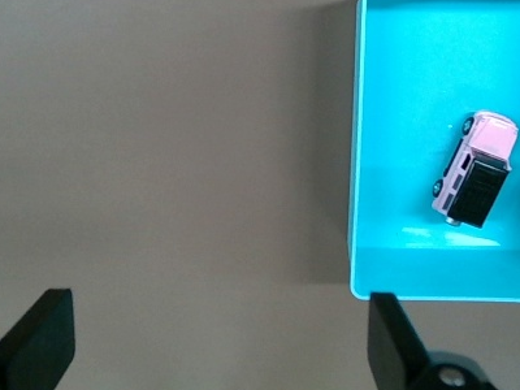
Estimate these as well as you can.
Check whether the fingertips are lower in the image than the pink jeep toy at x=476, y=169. Yes.
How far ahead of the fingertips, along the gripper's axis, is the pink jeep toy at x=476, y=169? Looks like 36.0 cm.
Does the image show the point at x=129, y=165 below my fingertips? No.
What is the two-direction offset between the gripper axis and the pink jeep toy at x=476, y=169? The gripper should go 24.2 cm to the right and 3.4 cm down.
